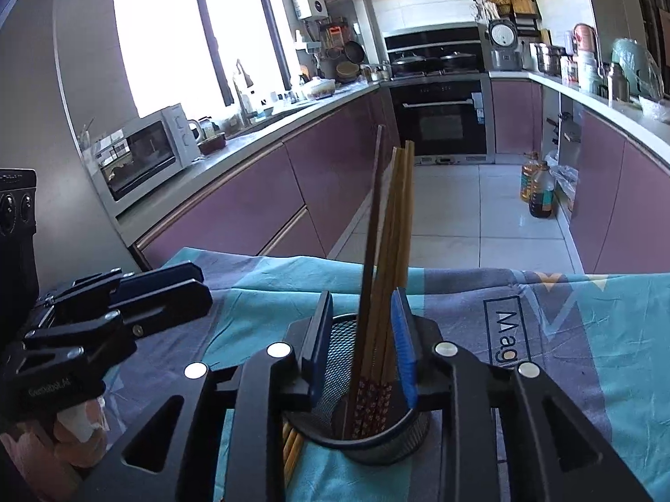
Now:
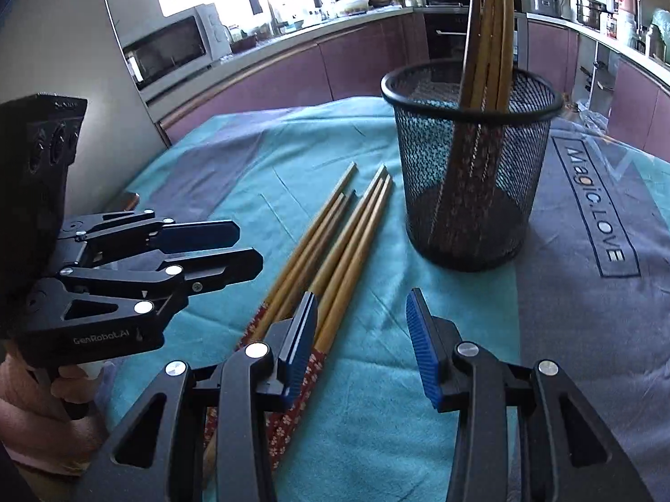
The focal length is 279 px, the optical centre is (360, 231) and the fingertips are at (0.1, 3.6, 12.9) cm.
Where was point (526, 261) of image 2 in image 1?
[424, 457]
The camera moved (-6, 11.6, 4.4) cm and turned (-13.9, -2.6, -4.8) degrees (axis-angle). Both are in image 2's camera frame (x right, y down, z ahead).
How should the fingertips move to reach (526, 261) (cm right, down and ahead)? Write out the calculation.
Same point in image 1: (424, 457)
Lens distortion: too large to triangulate
Depth by eye: about 14.9 cm
Right of the camera: about 10.3 cm
Down from the camera: about 1.8 cm
Offset = (right, down, depth) - fingertips = (10.3, 1.8, 14.9) - (0.1, 3.6, 12.9) = (10.2, -1.8, 2.0) cm
Would the fingertips close on that exact spot? no
